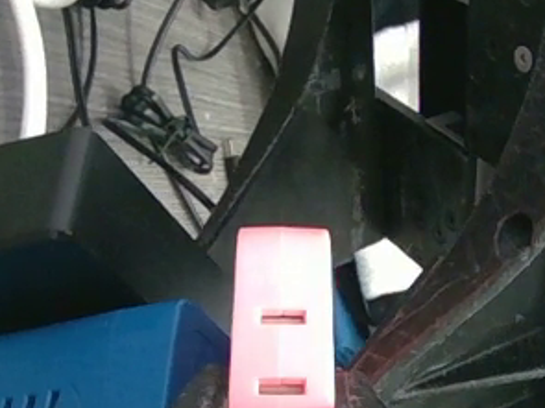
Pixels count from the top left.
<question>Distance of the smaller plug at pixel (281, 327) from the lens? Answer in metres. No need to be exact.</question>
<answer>0.12 metres</answer>
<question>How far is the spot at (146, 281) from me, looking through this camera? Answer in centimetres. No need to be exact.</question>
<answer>18 centimetres</answer>
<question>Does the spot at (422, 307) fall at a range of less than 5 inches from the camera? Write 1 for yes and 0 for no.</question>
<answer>0</answer>
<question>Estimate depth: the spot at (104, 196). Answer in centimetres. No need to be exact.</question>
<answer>17 centimetres</answer>
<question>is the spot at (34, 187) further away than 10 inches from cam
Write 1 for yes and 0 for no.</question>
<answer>0</answer>
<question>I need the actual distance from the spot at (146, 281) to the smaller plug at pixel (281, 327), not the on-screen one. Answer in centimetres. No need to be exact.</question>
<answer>6 centimetres</answer>
